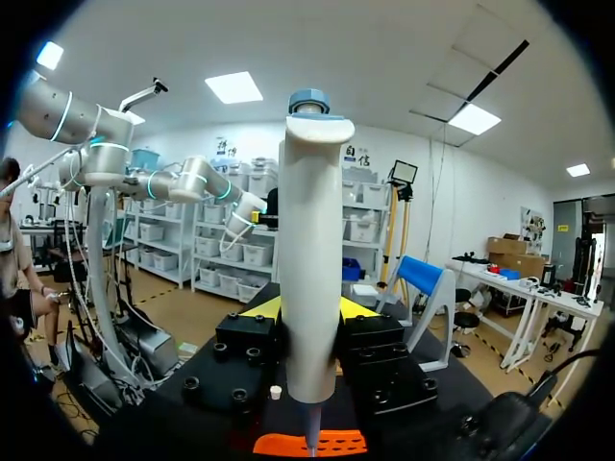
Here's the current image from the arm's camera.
what is distance of pixel (175, 162) to the camera
2472mm.
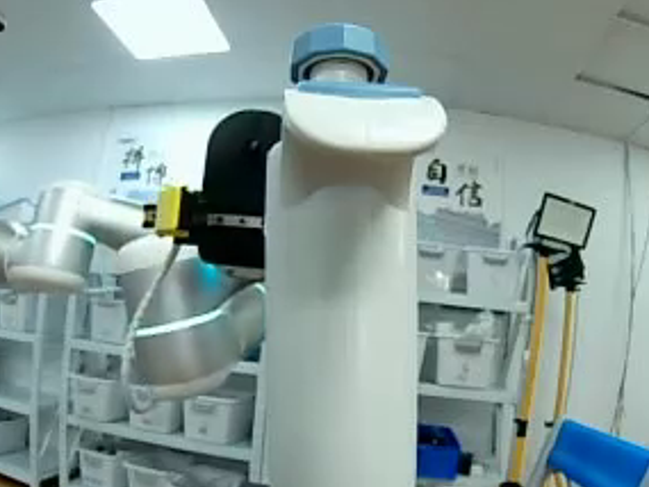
what is distance of pixel (281, 83) to the camera
2885mm.
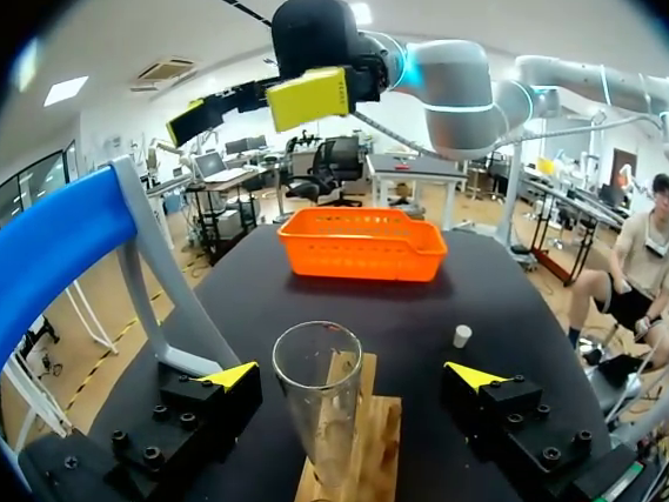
what is distance of pixel (401, 260) to the camera
406mm.
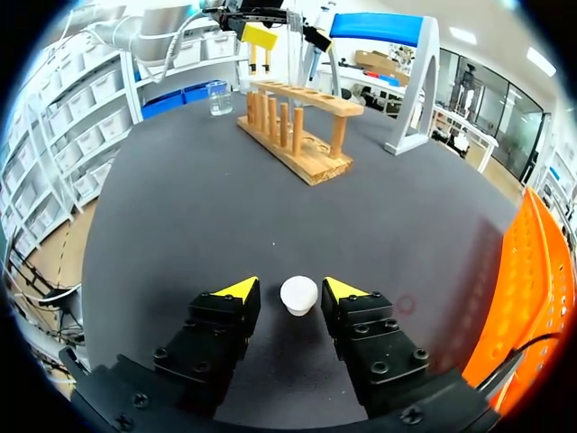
what is distance of pixel (284, 140) to the camera
234mm.
